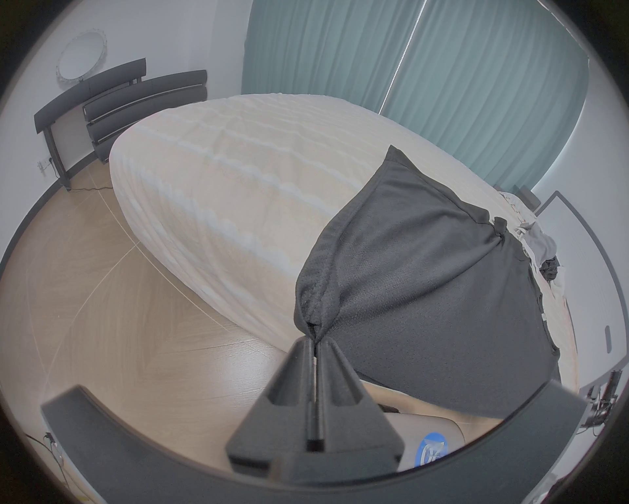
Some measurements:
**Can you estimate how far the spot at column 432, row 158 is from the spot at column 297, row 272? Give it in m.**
0.723 metres

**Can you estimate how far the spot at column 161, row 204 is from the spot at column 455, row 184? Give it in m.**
0.701 metres

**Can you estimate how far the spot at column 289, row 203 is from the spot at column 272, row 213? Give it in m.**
0.022 metres

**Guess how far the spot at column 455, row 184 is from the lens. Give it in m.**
About 0.414 metres from the camera.

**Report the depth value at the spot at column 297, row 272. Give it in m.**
Close to 0.145 metres.

